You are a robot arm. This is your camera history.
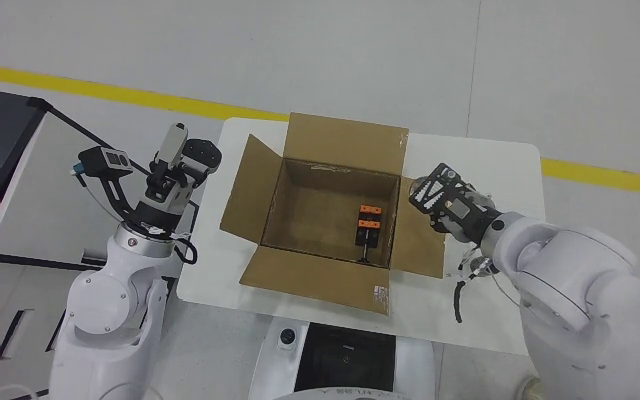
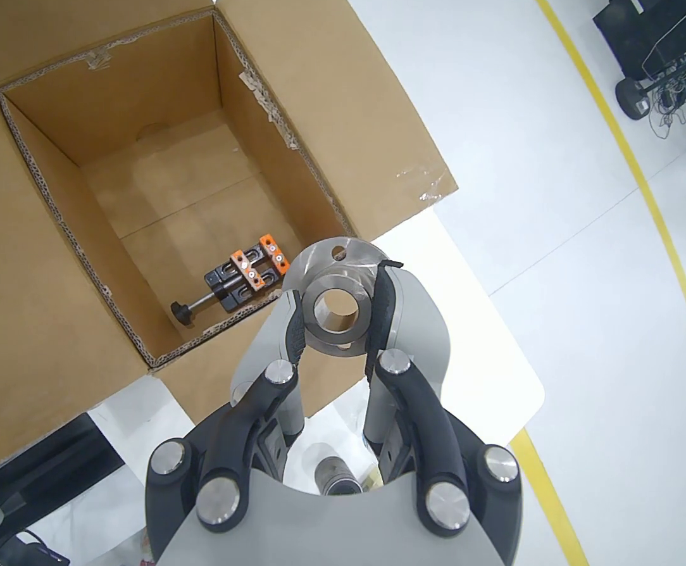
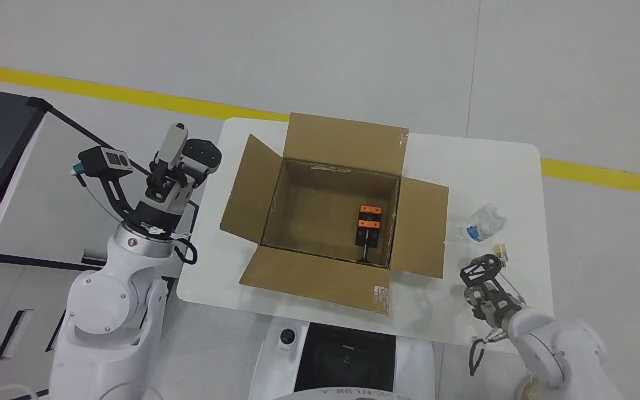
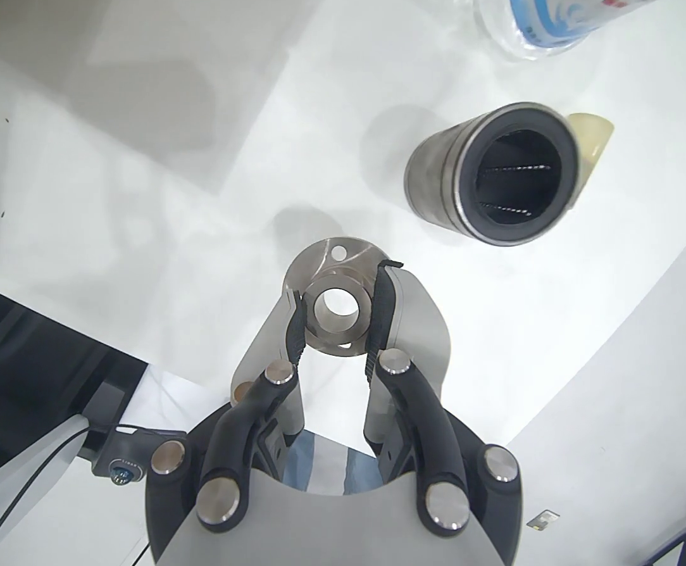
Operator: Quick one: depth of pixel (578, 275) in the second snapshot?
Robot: roughly 146.2cm
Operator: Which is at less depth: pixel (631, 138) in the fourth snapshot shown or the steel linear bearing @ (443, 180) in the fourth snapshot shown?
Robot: the steel linear bearing @ (443, 180) in the fourth snapshot shown
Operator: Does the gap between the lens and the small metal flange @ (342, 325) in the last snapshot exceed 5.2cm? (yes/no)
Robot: yes
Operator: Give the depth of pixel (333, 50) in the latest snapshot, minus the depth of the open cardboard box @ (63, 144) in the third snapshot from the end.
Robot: -19.1cm
